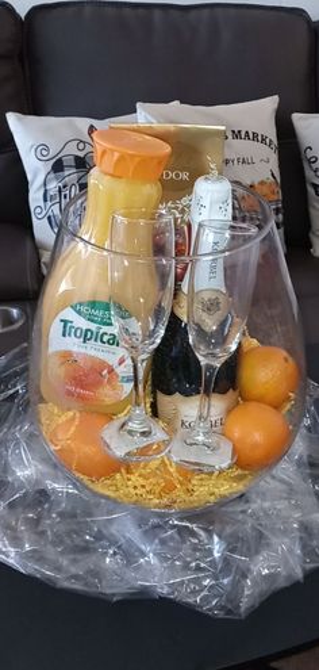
point (8, 406) distance from lens (metres)	1.49
the orange plastic bottle cap camera range (metres)	1.22
range the tropicana orange juice bottle at pixel (87, 280) to the clear glass fishbowl vase at pixel (168, 359) (metres)	0.12
range the champagne flute at pixel (141, 317) to the orange plastic bottle cap at pixel (130, 153) (metres)	0.15
the champagne bottle at pixel (176, 340) / point (143, 215) distance (metres)	0.14
less depth (point (14, 374) vs the clear glass fishbowl vase)	clear glass fishbowl vase
